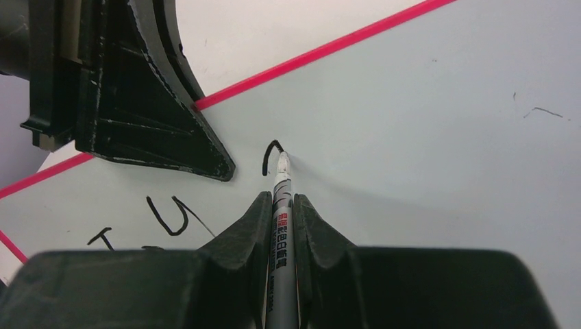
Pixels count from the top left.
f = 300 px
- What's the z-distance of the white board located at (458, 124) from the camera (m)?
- 0.192 meters
